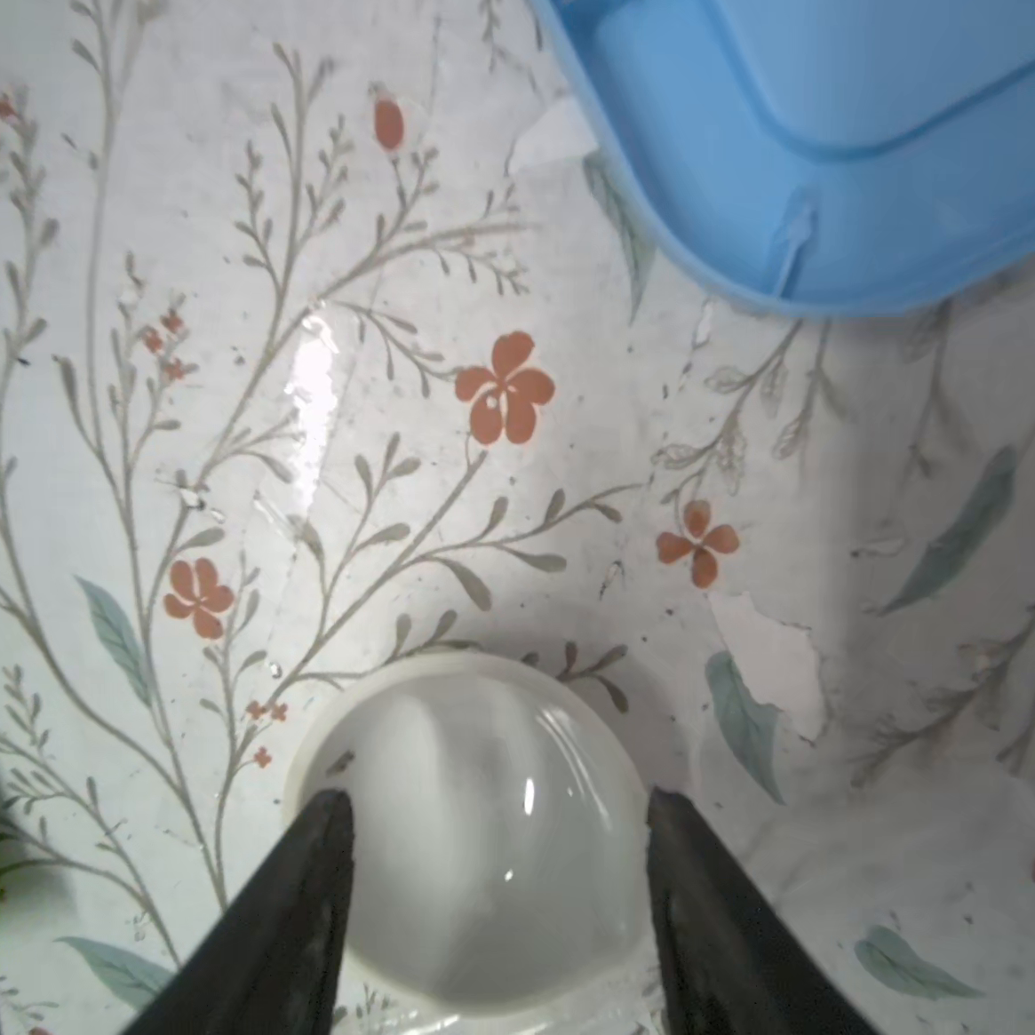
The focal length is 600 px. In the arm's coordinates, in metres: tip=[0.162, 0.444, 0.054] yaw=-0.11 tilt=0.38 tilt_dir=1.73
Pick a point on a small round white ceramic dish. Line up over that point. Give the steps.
Small round white ceramic dish: at (490, 781)
Going straight down, the gripper lands at: (503, 759)
Offset right in the image ≈ -0.003 m
Offset up in the image ≈ -0.004 m
Image right, in the arm's axes = (cos(yaw), sin(yaw)) = (cos(-0.11), sin(-0.11)) = (0.994, -0.110)
Image up, in the arm's axes = (-sin(yaw), cos(yaw)) = (0.110, 0.994)
Move = offset right * image right + offset up * image up = -0.003 * (0.994, -0.110) + (-0.004) * (0.110, 0.994) = (-0.003, -0.004) m
Target = tip + move = (0.162, 0.444) + (-0.003, -0.004) = (0.159, 0.440) m
Distance to move = sqrt((-0.003)^2 + (-0.004)^2) = 0.005 m
Lined up before moving (within 0.02 m)? 0.005 < 0.02, so yes
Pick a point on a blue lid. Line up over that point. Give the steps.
Blue lid: at (863, 133)
Going straight down, the gripper lands at: (503, 759)
Offset right in the image ≈ 0.059 m
Offset up in the image ≈ 0.103 m
Image right, in the arm's axes = (cos(yaw), sin(yaw)) = (cos(-0.11), sin(-0.11)) = (0.994, -0.110)
Image up, in the arm's axes = (-sin(yaw), cos(yaw)) = (0.110, 0.994)
Move = offset right * image right + offset up * image up = 0.059 * (0.994, -0.110) + 0.103 * (0.110, 0.994) = (0.070, 0.096) m
Target = tip + move = (0.162, 0.444) + (0.070, 0.096) = (0.232, 0.540) m
Distance to move = sqrt(0.070^2 + 0.096^2) = 0.119 m
Lined up before moving (within 0.02 m)? 0.119 >= 0.02, so no
